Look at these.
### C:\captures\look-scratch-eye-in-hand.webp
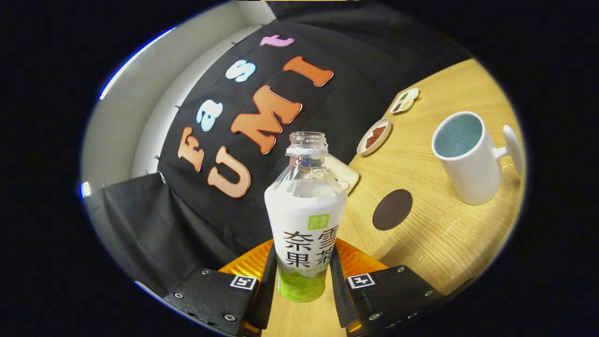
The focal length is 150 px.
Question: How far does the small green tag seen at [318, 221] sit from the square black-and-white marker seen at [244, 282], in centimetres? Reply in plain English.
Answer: It's about 6.5 cm.

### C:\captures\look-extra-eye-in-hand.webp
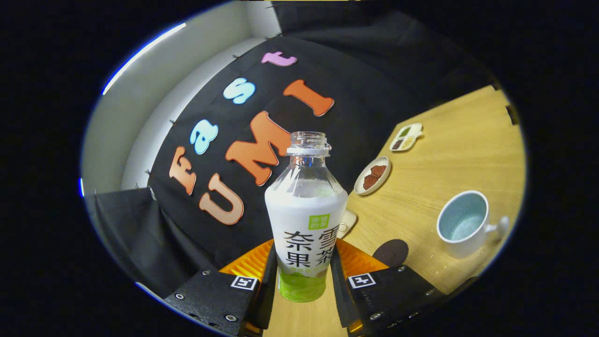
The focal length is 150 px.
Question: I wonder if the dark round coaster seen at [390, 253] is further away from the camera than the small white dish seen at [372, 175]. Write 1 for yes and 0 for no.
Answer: 0

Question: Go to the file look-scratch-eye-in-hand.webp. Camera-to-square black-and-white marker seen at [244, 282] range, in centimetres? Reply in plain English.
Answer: Roughly 6.3 cm from the viewpoint.

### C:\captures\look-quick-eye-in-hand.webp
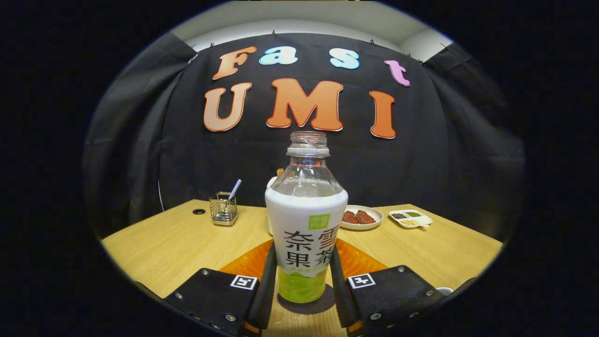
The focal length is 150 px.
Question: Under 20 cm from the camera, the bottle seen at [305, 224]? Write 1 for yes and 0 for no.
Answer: 1

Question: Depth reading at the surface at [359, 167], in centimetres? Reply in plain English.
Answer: The depth is 67.8 cm.

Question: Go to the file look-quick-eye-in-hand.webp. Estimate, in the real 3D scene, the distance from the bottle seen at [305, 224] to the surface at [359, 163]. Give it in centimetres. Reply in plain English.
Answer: roughly 64.6 cm

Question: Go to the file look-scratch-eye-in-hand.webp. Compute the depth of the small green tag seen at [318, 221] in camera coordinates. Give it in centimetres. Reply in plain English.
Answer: 9.1 cm or so.

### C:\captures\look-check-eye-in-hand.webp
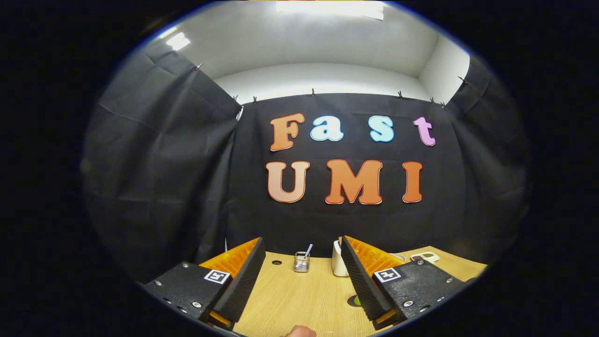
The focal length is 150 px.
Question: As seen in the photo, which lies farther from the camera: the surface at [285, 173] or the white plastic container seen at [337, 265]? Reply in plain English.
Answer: The surface at [285, 173] is deeper.

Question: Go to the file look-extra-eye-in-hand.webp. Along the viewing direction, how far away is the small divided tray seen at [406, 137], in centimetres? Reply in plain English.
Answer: The small divided tray seen at [406, 137] sits about 51.4 cm away.

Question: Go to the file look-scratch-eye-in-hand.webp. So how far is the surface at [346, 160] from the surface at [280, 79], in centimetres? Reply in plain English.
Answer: About 63.0 cm apart.

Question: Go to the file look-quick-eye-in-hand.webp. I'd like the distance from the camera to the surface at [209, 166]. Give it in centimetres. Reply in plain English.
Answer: 66.0 cm, roughly.

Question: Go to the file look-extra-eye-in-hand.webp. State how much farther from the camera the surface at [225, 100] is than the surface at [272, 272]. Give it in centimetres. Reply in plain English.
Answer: Estimated 68.2 cm.

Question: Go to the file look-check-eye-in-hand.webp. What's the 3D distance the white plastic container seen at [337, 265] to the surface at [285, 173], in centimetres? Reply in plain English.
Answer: About 69.0 cm.

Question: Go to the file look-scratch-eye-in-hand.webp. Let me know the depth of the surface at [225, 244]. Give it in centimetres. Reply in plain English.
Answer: 78.6 cm or so.

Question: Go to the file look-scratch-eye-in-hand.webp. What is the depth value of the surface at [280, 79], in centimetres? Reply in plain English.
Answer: I'd say 69.3 cm.

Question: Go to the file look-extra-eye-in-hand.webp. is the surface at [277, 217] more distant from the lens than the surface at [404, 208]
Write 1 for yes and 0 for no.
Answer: 0

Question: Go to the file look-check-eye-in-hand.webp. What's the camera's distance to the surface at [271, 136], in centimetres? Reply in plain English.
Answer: The depth is 107.6 cm.

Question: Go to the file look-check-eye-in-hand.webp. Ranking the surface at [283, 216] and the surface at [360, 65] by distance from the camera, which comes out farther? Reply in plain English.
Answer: I think the surface at [360, 65].

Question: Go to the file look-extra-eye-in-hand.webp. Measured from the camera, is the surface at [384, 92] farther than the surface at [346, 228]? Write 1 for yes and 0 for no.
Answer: 1

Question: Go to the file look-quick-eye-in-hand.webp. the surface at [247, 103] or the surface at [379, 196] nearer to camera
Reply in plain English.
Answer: The surface at [247, 103], it seems.

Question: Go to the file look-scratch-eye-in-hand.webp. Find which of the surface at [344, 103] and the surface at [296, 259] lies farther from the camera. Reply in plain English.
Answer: That's the surface at [344, 103].

